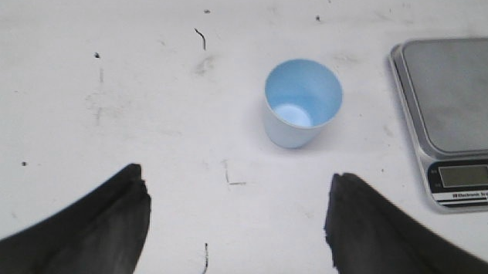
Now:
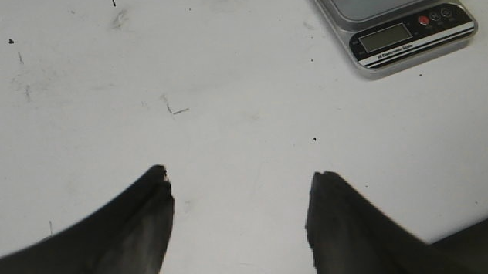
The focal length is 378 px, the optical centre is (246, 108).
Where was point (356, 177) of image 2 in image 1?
out of view
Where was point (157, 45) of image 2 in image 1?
[233, 104]
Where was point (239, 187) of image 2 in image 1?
out of view
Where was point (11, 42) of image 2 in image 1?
[97, 56]
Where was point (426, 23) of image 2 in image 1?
out of view
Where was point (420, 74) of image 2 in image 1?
out of view
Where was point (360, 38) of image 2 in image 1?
[440, 168]
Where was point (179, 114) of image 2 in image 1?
[235, 186]
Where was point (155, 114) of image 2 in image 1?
[213, 178]
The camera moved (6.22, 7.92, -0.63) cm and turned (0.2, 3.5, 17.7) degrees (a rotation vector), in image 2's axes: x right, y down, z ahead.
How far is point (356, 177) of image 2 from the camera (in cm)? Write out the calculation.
Match in image 1: out of view, so can't triangulate
Depth ~ 36.1 cm
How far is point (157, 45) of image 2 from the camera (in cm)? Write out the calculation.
Match in image 1: (233, 104)
Lens distortion: small
Without the rotation = (233, 104) rotated by (-0.2, -3.5, -17.7) degrees = (210, 113)
Disparity in y = 113 - 45 = 68 px
Pixels from centre = 113 - 108 = 5 px
Depth = (focal length * move down - pixels from centre * move ahead) / disparity = (378 * 7.92 - 5 * (-0.63)) / 68 = (2993.76 - (-3.15)) / 68 = 2996.91 / 68 = 44.1 cm
